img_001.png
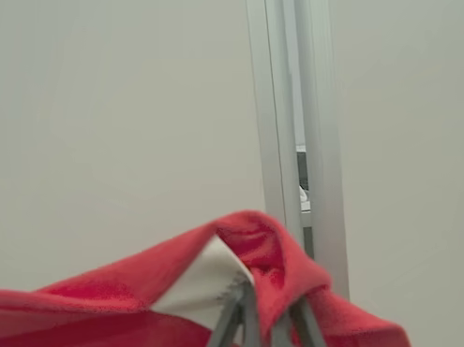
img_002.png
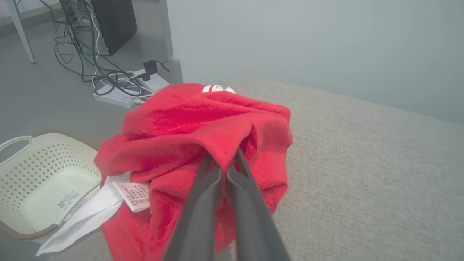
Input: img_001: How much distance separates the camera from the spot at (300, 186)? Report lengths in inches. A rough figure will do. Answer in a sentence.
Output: I'd say 18 inches.
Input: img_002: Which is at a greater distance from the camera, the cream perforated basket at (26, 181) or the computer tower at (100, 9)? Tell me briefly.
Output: The computer tower, by depth.
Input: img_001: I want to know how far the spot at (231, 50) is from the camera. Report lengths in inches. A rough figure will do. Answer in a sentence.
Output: It's roughly 18 inches from the lens.
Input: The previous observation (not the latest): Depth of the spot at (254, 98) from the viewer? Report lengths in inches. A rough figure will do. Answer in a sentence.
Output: That's 18 inches.
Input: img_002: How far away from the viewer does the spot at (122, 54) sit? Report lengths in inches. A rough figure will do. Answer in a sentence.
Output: Its depth is about 52 inches.
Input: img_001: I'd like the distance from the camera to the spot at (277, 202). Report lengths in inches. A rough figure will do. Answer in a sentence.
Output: The camera is 18 inches from the spot at (277, 202).
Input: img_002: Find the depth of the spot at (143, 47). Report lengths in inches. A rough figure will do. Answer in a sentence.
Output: The camera is 56 inches from the spot at (143, 47).
